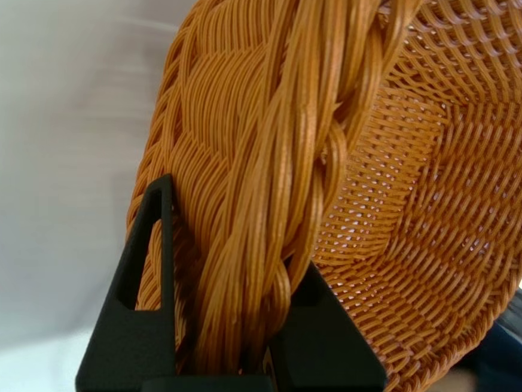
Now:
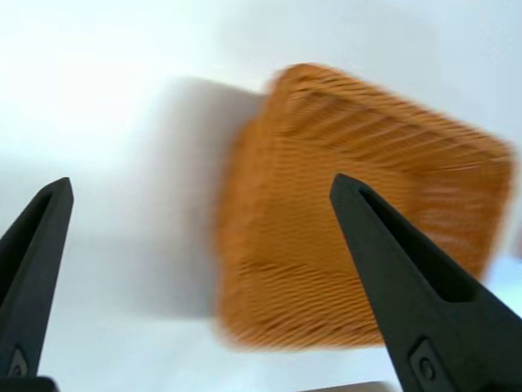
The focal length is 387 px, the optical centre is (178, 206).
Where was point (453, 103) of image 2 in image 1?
out of view
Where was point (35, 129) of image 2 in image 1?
out of view
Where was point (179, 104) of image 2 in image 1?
out of view
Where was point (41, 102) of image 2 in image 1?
out of view
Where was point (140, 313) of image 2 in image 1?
out of view
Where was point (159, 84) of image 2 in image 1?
out of view
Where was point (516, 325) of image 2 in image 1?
on the gripper
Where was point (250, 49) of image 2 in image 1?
out of view
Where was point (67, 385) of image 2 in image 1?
out of view
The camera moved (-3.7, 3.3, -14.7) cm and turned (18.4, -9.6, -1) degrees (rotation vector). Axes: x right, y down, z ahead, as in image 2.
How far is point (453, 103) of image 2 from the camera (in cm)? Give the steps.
Match in image 1: out of view, so can't triangulate
Depth by eye ≈ 42.5 cm
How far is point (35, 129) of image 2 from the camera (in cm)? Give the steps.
Match in image 1: out of view, so can't triangulate
Depth by eye ≈ 27.0 cm
